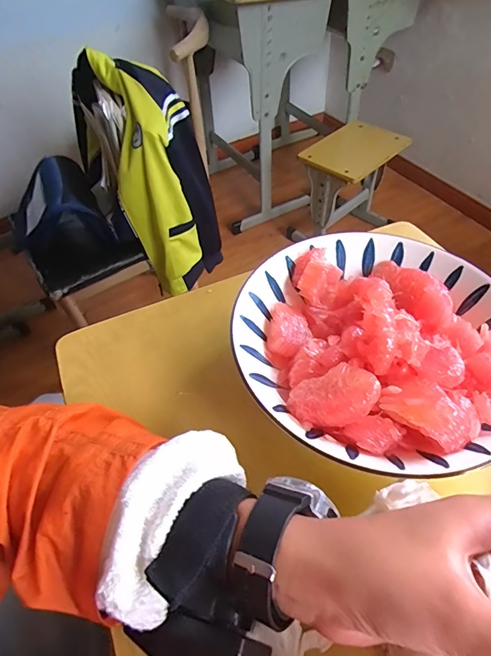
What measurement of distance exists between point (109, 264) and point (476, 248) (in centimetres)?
138.9

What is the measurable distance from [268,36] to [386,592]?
4.428 ft

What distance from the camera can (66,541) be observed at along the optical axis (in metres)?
0.197

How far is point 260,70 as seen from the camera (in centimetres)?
118.6

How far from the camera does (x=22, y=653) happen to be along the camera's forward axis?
1.291 ft

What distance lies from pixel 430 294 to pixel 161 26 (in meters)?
1.478

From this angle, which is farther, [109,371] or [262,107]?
[262,107]

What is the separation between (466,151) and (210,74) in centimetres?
117.1

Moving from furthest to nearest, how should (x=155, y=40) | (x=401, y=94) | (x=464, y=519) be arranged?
(x=401, y=94) → (x=155, y=40) → (x=464, y=519)

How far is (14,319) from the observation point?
1479 millimetres

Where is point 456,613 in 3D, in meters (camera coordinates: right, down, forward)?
(0.073, 0.099, 0.140)

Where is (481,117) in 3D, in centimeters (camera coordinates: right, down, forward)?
(98.6, -87.7, 164.2)

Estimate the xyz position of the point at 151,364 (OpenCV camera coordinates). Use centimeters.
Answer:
(-7.8, 3.0, 33.9)

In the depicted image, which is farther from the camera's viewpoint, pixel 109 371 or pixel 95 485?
pixel 109 371

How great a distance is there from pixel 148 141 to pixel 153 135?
0.015 m

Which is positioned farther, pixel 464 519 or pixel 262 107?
pixel 262 107

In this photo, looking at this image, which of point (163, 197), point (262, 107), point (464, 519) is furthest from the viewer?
point (262, 107)

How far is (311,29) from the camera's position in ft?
3.939

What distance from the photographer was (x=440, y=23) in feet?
4.489

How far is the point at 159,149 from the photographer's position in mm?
788

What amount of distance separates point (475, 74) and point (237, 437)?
182.7 cm

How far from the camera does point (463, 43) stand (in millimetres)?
1418

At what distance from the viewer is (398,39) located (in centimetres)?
149.4
